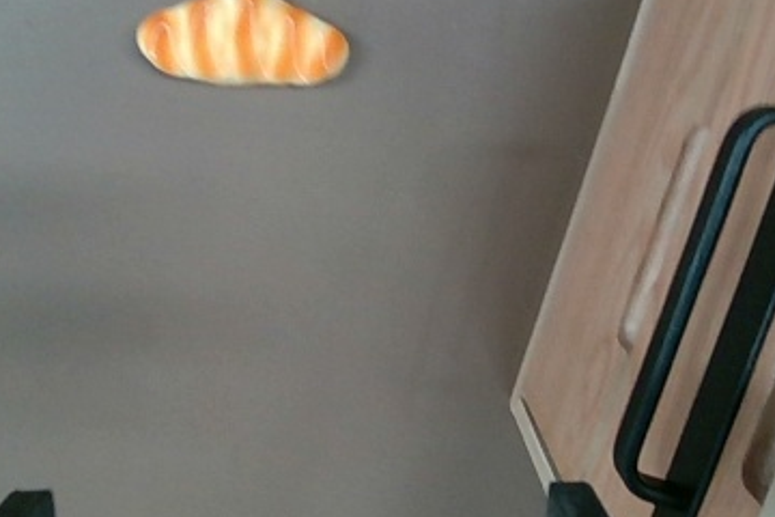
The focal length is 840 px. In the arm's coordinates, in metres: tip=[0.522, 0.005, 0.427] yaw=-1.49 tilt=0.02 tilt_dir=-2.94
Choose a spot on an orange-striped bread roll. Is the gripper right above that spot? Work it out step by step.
Orange-striped bread roll: at (235, 35)
Where the gripper would land: (337, 157)
Offset right in the image: about -0.062 m
Offset up in the image: about 0.084 m
Image right, in the arm's axes = (cos(yaw), sin(yaw)) = (cos(-1.49), sin(-1.49)) = (0.081, -0.997)
Image up, in the arm's axes = (-sin(yaw), cos(yaw)) = (0.997, 0.081)
Move = offset right * image right + offset up * image up = -0.062 * (0.081, -0.997) + 0.084 * (0.997, 0.081) = (0.079, 0.069) m
New position = tip + move = (0.522, 0.005) + (0.079, 0.069) = (0.601, 0.074) m
Distance to move = sqrt(0.079^2 + 0.069^2) = 0.105 m
Lined up (within 0.02 m)? 0.105 >= 0.02, so no
